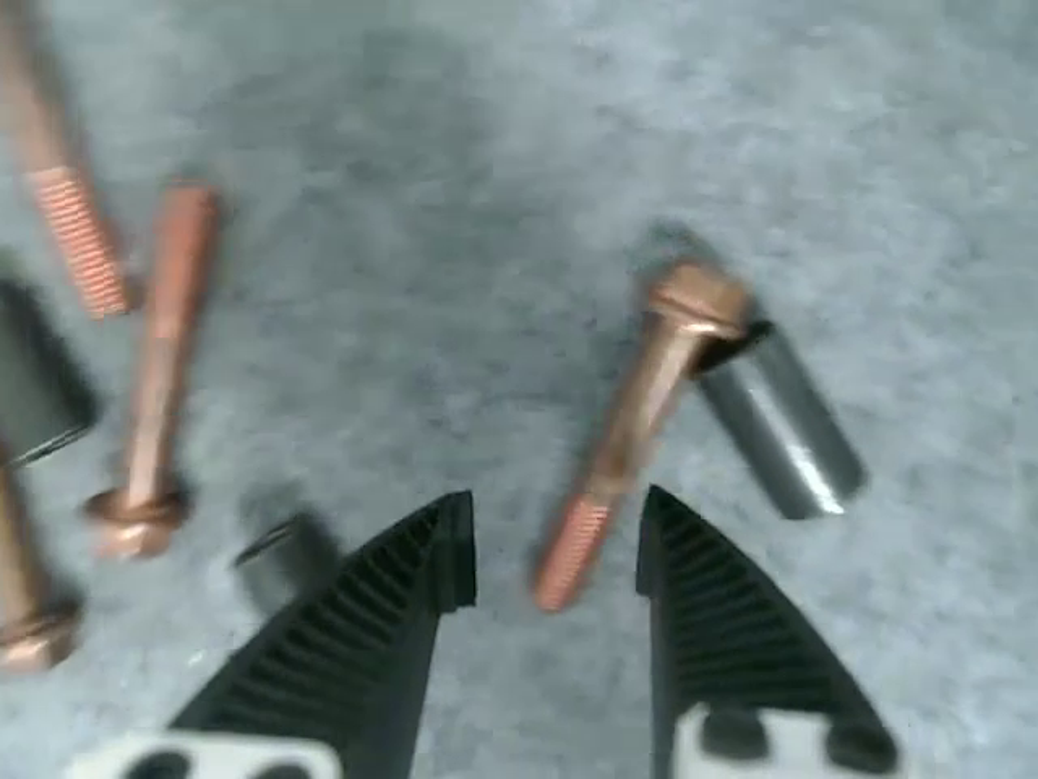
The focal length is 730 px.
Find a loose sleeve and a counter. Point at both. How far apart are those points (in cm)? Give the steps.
Loose sleeve: at (779, 426), depth ≈ 12.9 cm
Counter: at (487, 145), depth ≈ 13.9 cm
Difference across the image ≈ 7.4 cm
Depth difference = 13.9 − 12.9 = 1.0 cm
Total distance = √(difference across the image² + depth difference²) = √(7.4² + 1.0²) = 7.5 cm
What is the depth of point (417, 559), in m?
0.11
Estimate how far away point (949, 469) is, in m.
0.14
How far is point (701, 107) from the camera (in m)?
0.13
